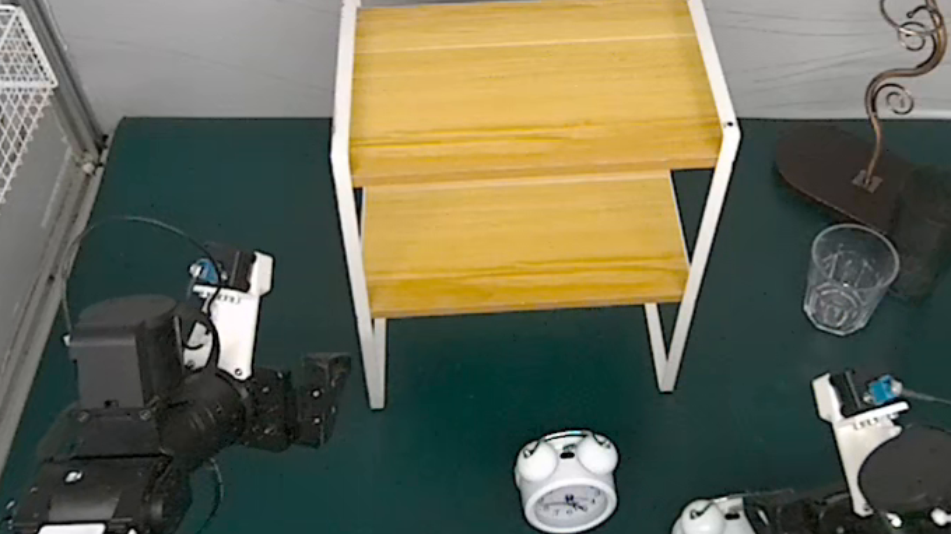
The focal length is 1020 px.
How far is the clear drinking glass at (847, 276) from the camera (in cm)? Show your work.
Opposite edges: (827, 330), (867, 222)
Physical size ≈ 11.7 cm
Size in the image = √((867 − 827)² + (330 − 222)²) = 115 px
Distance = focal length × physical size ÷ size in the image = 1020 × 11.7 ÷ 115 = 103.8 cm
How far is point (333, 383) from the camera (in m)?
0.736
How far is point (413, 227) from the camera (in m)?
0.944
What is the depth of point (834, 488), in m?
0.670
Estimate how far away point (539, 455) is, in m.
0.853
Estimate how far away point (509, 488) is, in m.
0.892
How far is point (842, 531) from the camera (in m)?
0.648
